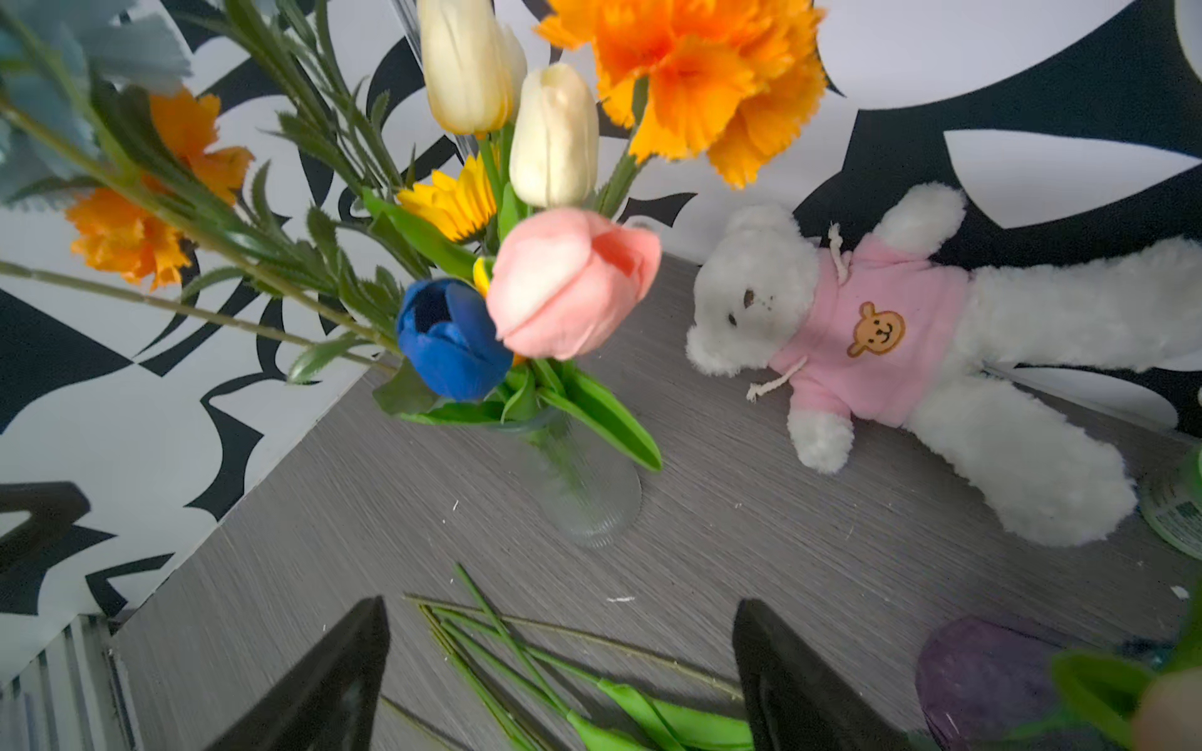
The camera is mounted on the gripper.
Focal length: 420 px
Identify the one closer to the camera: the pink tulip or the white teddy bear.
Going with the pink tulip.
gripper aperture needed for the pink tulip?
0.034m or so.
